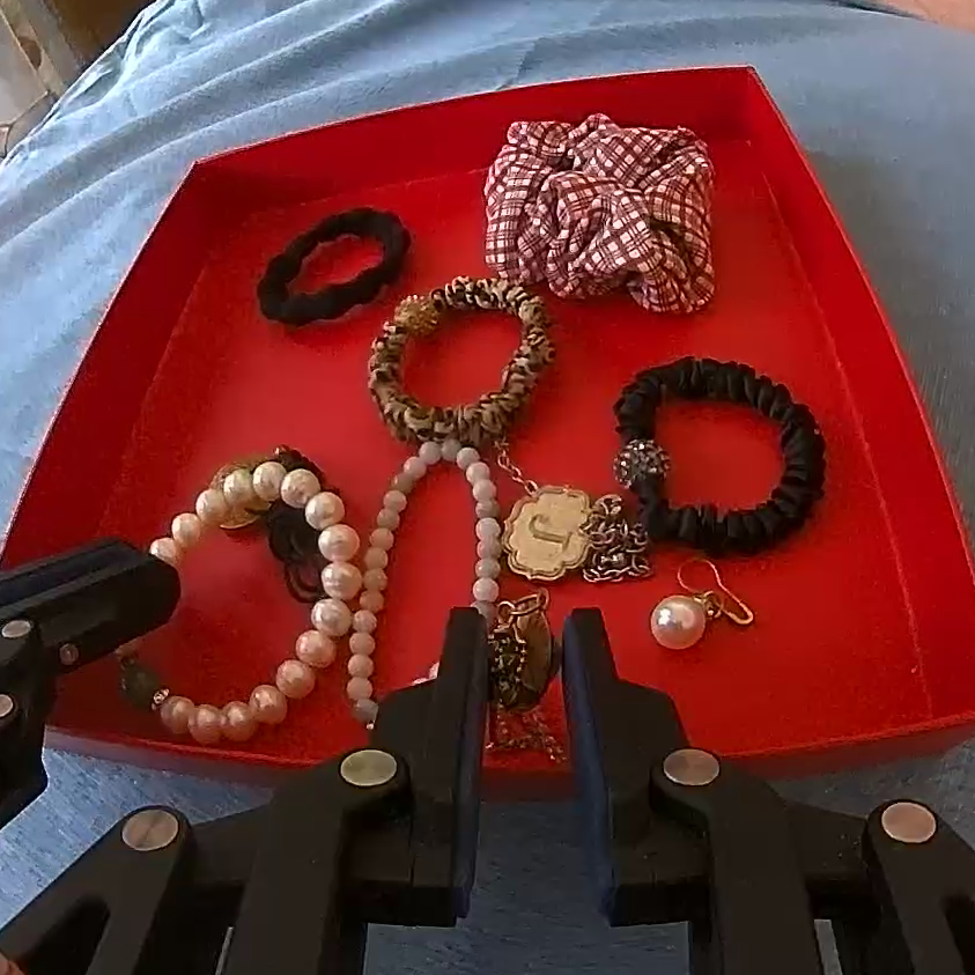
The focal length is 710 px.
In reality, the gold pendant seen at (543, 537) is 2.0cm wide.
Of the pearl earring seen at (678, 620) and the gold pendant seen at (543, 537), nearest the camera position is the pearl earring.
